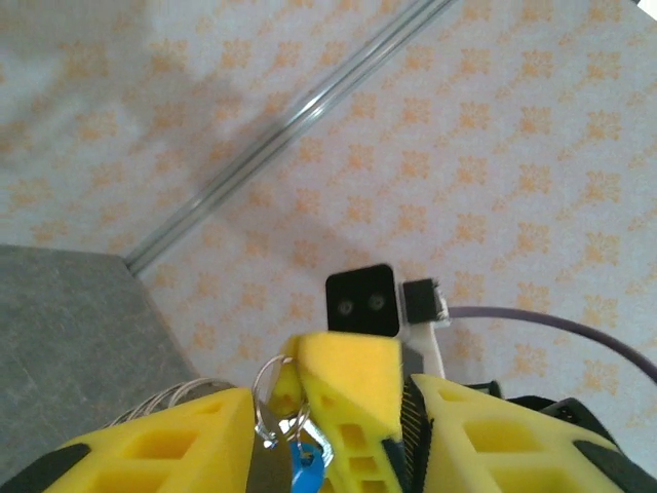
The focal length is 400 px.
what is distance of pixel 36,310 to the camera
(in m) Roughly is fine.
About 0.52 m.
How far does pixel 213,359 lie from the point of view of this shot? (in m) Roughly is fine.
About 0.75 m.
nearer the camera? pixel 66,380 or pixel 621,397
Pixel 66,380.
